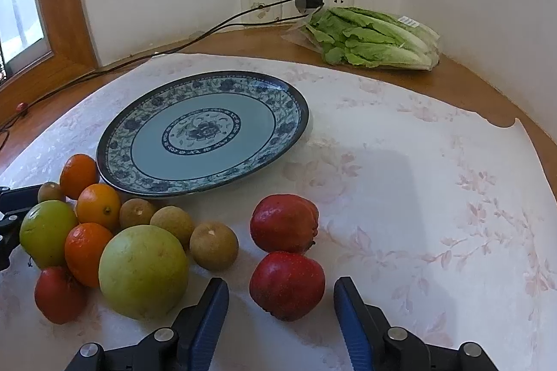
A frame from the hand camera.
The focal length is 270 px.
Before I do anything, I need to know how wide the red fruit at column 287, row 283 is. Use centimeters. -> 3 centimeters
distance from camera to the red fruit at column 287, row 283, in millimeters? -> 101 millimeters
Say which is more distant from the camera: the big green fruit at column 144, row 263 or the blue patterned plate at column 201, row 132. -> the blue patterned plate
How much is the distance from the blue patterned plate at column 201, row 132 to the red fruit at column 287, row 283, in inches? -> 6 inches
